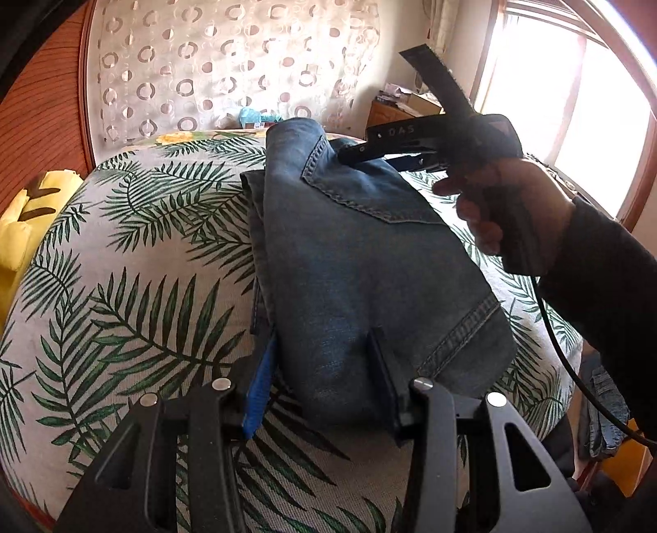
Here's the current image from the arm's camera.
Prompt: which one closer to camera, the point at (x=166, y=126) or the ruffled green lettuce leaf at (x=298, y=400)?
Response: Not in this picture

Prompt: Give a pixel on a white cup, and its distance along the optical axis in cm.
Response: Not in the image

